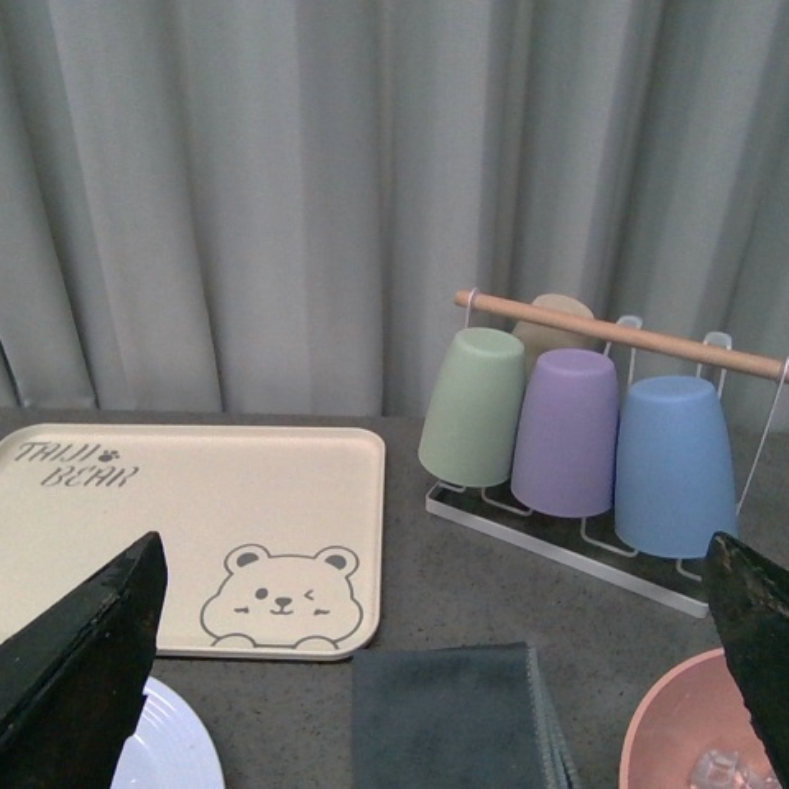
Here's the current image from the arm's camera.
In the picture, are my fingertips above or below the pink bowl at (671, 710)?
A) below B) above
B)
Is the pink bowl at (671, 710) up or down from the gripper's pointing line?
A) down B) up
A)
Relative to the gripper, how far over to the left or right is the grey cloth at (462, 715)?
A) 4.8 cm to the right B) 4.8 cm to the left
A)
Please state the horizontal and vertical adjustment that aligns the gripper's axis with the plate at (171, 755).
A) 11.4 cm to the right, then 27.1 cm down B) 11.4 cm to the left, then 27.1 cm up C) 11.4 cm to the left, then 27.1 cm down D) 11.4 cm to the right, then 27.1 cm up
C)
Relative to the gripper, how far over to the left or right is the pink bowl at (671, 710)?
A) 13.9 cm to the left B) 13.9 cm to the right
B)
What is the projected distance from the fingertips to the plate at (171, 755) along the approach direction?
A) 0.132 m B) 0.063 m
A)
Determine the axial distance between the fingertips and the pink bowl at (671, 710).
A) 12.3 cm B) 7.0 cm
A)
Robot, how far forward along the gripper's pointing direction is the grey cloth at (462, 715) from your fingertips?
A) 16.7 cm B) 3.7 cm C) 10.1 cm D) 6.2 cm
A)
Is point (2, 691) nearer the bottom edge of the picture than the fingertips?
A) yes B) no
A)
